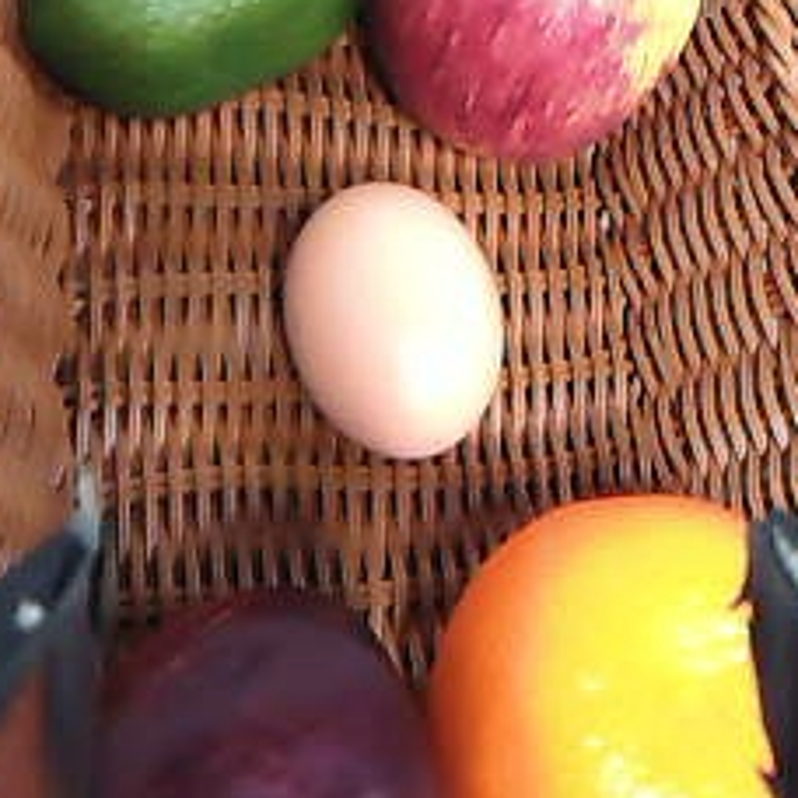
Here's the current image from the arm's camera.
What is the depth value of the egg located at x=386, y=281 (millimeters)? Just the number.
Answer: 315
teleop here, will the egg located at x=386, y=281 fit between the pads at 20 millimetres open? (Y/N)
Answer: N.
